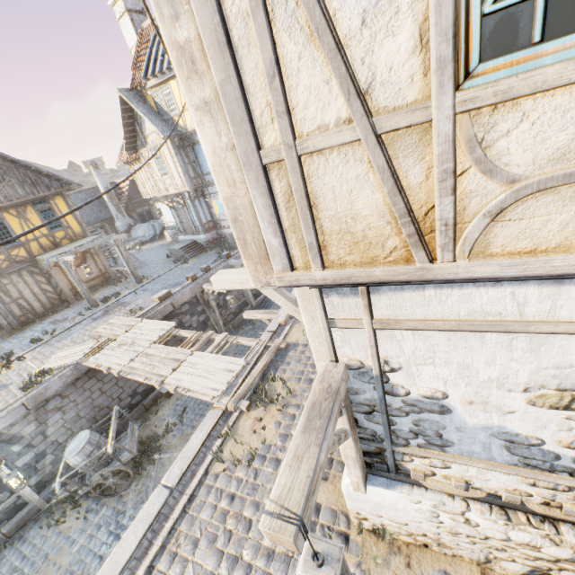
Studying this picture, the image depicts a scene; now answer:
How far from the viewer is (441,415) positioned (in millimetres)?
2895

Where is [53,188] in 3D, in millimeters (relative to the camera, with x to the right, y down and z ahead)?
(-13241, -5617, 16266)

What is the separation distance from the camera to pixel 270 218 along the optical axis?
2.21 meters

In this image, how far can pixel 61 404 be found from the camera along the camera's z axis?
33.4ft

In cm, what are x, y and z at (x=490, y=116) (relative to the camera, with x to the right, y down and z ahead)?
(104, -88, 148)

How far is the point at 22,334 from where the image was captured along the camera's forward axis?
1474 cm

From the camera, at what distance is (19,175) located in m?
15.1

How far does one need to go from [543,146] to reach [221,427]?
6.77m

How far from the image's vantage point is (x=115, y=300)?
50.8 ft

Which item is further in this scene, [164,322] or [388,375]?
[164,322]

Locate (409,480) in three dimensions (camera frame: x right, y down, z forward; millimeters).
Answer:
(1508, 2388, 3562)

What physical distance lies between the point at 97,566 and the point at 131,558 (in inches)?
199

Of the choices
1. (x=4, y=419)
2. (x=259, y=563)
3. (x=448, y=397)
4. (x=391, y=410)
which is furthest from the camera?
(x=4, y=419)

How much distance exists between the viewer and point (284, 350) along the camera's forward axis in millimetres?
8133

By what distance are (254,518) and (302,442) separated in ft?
11.4

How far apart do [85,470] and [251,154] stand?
37.2ft

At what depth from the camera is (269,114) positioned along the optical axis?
1.87 metres

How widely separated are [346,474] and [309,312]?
7.59 feet

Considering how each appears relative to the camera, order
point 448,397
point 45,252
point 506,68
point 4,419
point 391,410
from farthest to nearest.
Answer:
point 45,252 → point 4,419 → point 391,410 → point 448,397 → point 506,68

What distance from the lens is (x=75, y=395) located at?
1053cm

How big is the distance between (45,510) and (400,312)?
12946mm

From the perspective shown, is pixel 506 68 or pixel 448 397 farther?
pixel 448 397

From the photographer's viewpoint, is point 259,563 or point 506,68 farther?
point 259,563
